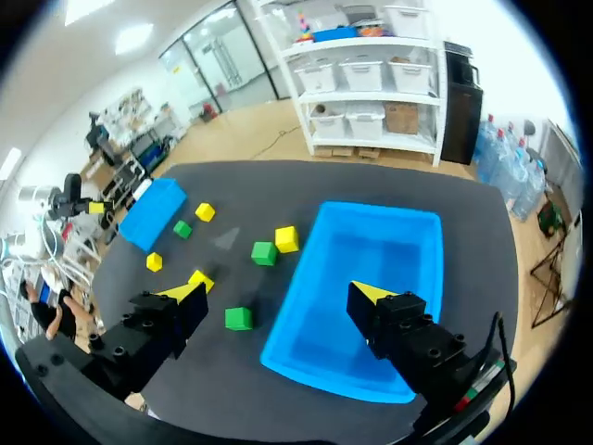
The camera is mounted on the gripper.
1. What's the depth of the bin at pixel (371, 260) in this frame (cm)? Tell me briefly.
The depth of the bin at pixel (371, 260) is 26.5 centimeters.
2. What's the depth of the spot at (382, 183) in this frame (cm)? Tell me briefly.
The depth of the spot at (382, 183) is 35.1 centimeters.
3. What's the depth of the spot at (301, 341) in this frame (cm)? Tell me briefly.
The depth of the spot at (301, 341) is 22.7 centimeters.
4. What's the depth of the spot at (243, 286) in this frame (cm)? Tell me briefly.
The depth of the spot at (243, 286) is 31.3 centimeters.
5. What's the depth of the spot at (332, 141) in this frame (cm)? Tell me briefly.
The depth of the spot at (332, 141) is 152.0 centimeters.
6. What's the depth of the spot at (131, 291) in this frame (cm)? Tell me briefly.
The depth of the spot at (131, 291) is 38.9 centimeters.
